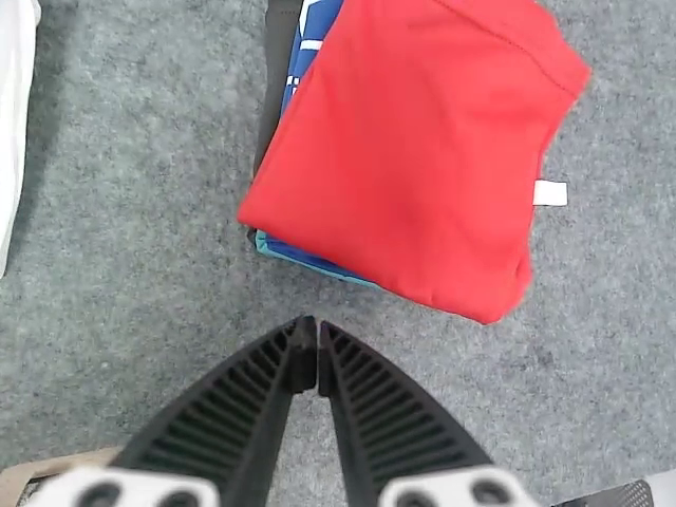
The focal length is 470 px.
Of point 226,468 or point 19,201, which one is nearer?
point 226,468

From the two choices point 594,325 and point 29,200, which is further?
point 594,325

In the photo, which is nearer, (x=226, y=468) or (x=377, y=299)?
(x=226, y=468)

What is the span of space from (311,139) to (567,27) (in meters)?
0.26

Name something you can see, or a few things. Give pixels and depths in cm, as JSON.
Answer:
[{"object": "blue shirt", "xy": [308, 58], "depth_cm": 25.5}, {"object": "red shirt", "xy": [423, 160], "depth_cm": 24.3}]

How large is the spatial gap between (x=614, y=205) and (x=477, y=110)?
0.638 ft

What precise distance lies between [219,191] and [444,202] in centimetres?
12.8

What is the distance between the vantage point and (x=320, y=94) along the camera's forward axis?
0.24 meters

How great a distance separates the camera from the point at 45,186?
246 millimetres

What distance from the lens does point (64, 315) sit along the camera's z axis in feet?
0.81

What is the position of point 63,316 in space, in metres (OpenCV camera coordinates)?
(-0.146, 0.032, 0.246)

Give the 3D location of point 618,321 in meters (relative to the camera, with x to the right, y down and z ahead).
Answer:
(0.209, 0.052, 0.370)

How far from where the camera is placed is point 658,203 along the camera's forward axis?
0.39 meters

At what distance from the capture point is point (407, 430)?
0.09 m

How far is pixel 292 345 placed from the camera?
120 millimetres

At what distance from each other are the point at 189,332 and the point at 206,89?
139 millimetres

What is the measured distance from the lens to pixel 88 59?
25.6 cm

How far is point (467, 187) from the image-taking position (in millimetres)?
244
